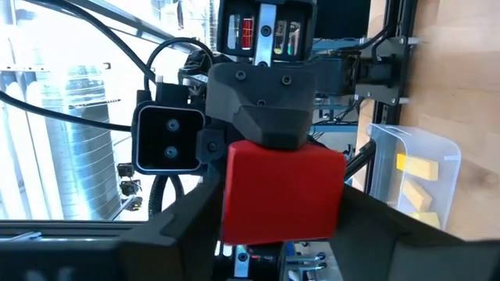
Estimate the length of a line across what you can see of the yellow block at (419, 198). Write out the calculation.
True span ≈ 5.6 cm
Edge pixels: (403, 182), (428, 208)
Span in pixels = √((428 − 403)² + (208 − 182)²) = 36 px
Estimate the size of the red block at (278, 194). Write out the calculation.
True span ≈ 3.9 cm
Edge pixels: (225, 191), (340, 198)
Span in pixels = √((340 − 225)² + (198 − 191)²) = 115 px
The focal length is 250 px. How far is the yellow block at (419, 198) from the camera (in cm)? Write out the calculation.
Distance = focal length × true span / span in pixels = 250 × 5.6 / 36 = 38.9 cm
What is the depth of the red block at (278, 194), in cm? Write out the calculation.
Distance = focal length × true span / span in pixels = 250 × 3.9 / 115 = 8.5 cm
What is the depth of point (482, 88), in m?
0.313
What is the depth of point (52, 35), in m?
2.135
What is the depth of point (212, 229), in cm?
8.4
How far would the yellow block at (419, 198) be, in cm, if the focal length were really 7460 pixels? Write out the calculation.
Distance = focal length × true span / span in pixels = 7460 × 5.6 / 36 = 1160.4 cm
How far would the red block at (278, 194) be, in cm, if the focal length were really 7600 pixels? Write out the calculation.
Distance = focal length × true span / span in pixels = 7600 × 3.9 / 115 = 257.7 cm
